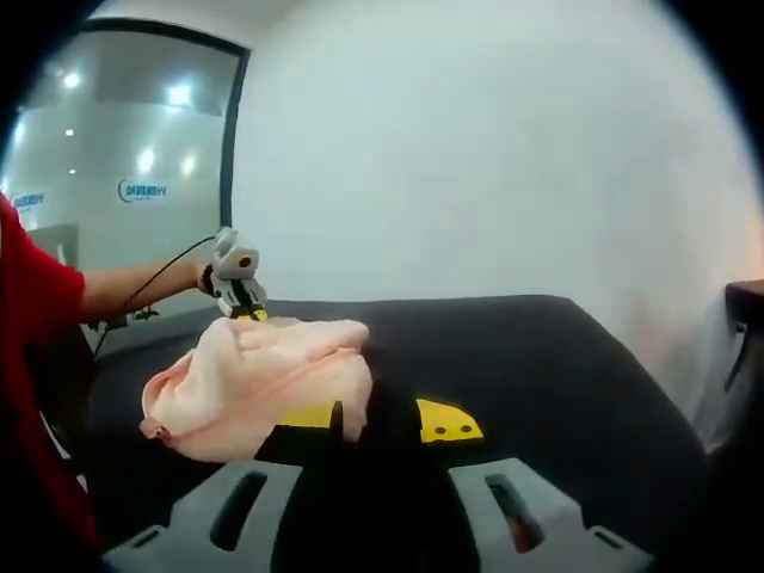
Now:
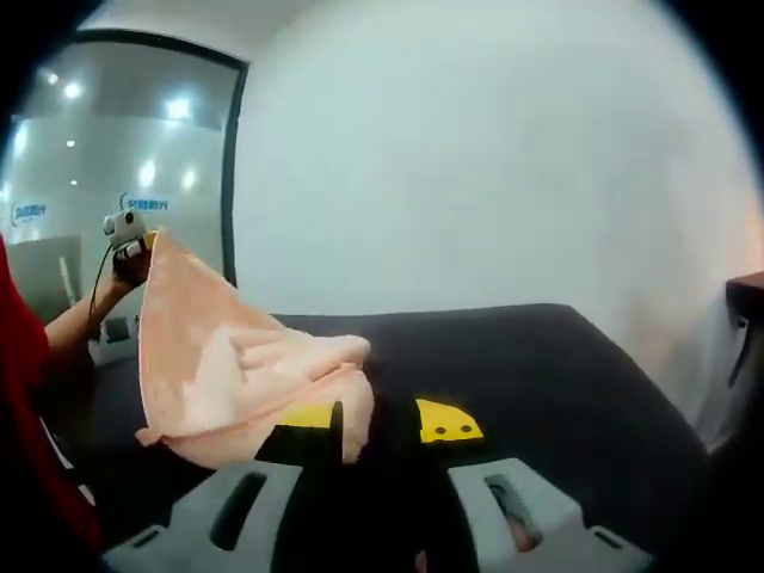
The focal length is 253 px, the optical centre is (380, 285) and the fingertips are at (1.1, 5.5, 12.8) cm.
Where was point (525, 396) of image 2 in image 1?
[524, 388]
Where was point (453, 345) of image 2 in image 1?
[450, 334]
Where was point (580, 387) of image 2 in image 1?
[580, 381]
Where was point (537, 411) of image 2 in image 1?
[536, 404]
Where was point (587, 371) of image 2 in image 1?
[587, 365]
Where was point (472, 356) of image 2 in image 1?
[470, 345]
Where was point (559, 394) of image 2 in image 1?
[558, 387]
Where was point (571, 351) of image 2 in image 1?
[571, 344]
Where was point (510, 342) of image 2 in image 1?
[509, 332]
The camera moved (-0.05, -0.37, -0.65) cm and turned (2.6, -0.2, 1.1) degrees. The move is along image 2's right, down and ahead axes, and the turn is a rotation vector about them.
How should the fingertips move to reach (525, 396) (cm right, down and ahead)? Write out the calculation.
Same point in image 1: (524, 388)
Lens distortion: too large to triangulate
Depth: about 16.1 cm
Right of the camera: about 11.5 cm
Down from the camera: about 8.8 cm
Offset = (right, down, depth) - fingertips = (11.5, 8.8, 16.1) - (1.1, 5.5, 12.8) = (10.4, 3.3, 3.3) cm
Between the fingers? no
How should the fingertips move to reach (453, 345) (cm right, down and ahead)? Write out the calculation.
Same point in image 1: (450, 334)
Lens distortion: small
Corrected for the turn = (450, 334) rotated by (-2.6, 0.2, -1.1) degrees = (453, 345)
Disparity in x = 453 - 453 = 0 px, too small to triangulate
Depth: about 32.6 cm
Right of the camera: about 9.8 cm
Down from the camera: about 8.2 cm
Offset = (right, down, depth) - fingertips = (9.8, 8.2, 32.6) - (1.1, 5.5, 12.8) = (8.7, 2.7, 19.8) cm
Between the fingers? no
